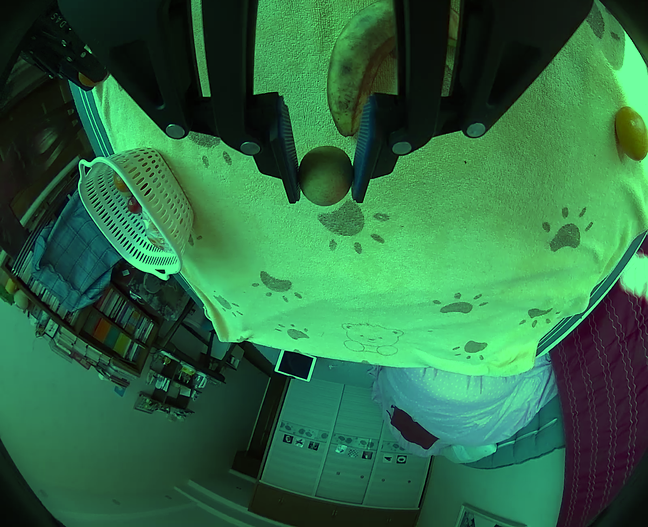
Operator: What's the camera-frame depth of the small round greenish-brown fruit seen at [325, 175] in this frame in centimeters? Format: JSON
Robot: {"result_cm": 11.1}
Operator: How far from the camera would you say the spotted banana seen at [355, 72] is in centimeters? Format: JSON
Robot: {"result_cm": 11.4}
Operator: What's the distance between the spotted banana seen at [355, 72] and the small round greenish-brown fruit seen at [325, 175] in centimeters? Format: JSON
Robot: {"result_cm": 7.2}
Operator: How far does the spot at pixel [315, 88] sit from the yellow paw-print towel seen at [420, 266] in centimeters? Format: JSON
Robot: {"result_cm": 19.4}
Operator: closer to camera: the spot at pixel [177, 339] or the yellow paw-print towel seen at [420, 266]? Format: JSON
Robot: {"result": "yellow paw-print towel seen at [420, 266]"}
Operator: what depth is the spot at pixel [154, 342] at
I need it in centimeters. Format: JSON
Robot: {"result_cm": 188.1}
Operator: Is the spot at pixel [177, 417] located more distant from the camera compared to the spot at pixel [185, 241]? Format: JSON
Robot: {"result": true}
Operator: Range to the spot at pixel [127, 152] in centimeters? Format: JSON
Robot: {"result_cm": 17.3}
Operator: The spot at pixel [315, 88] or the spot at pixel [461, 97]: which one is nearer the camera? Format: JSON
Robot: {"result": "spot at pixel [461, 97]"}
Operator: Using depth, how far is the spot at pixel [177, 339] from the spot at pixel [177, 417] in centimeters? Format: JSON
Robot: {"result_cm": 105.9}
